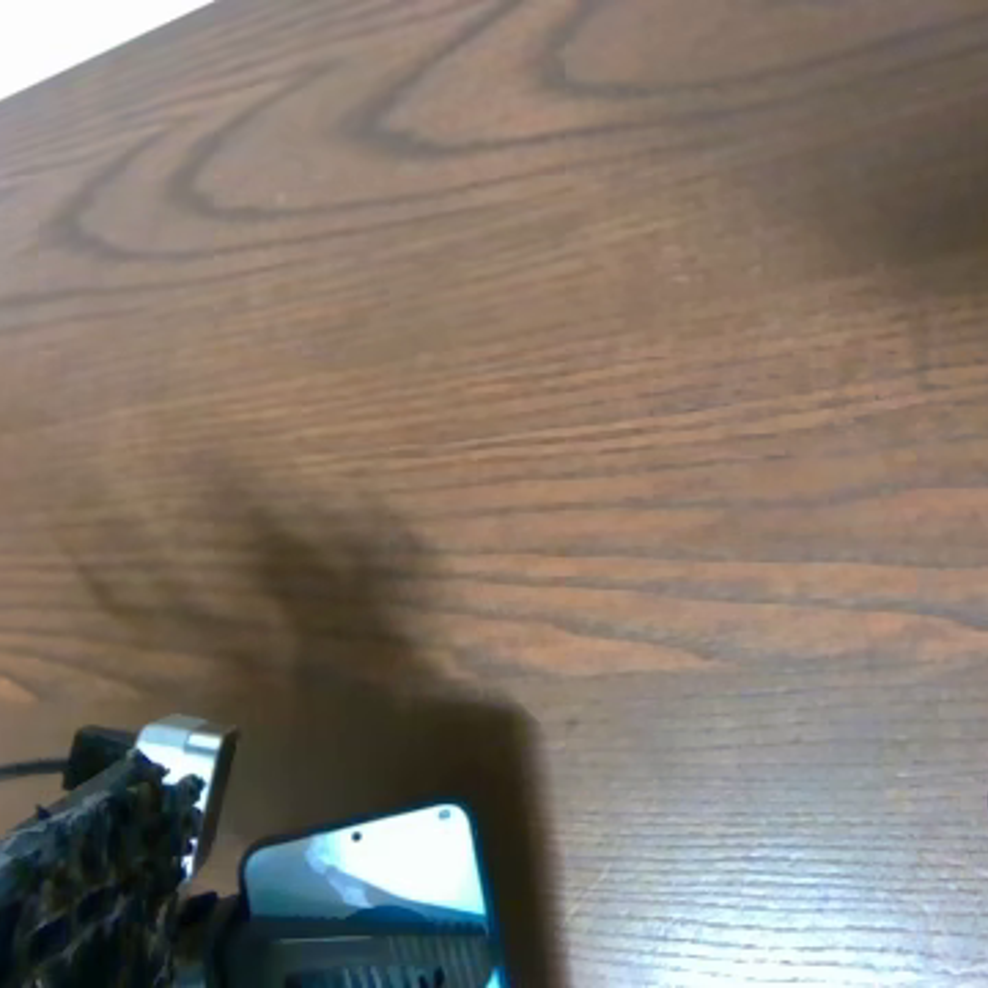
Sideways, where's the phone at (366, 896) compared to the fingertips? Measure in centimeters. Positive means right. -6.2
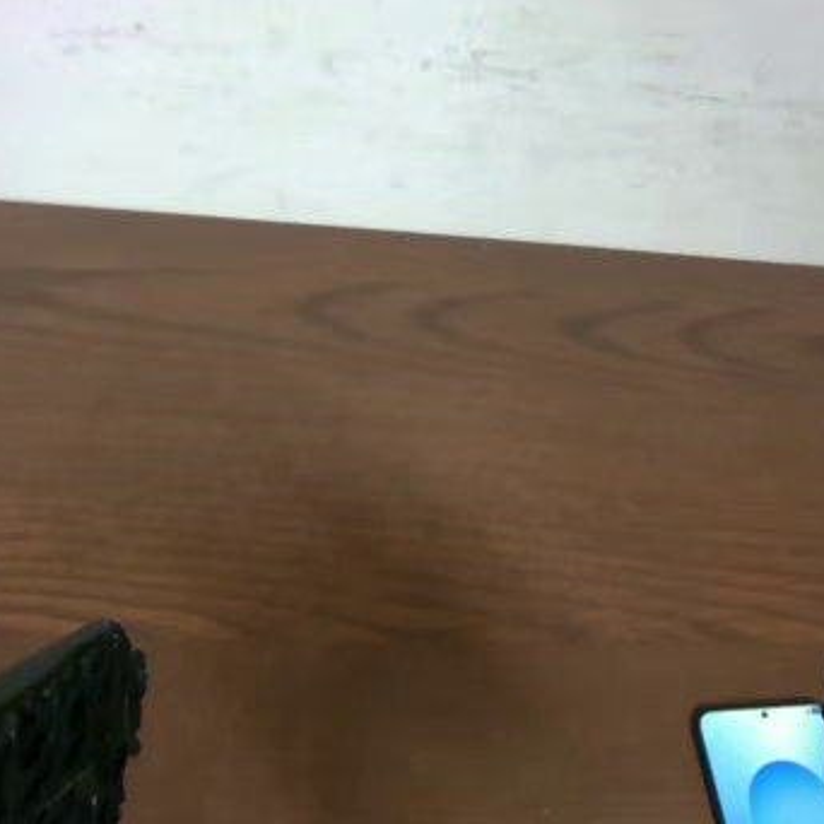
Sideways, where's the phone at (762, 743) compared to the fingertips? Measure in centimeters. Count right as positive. 13.4
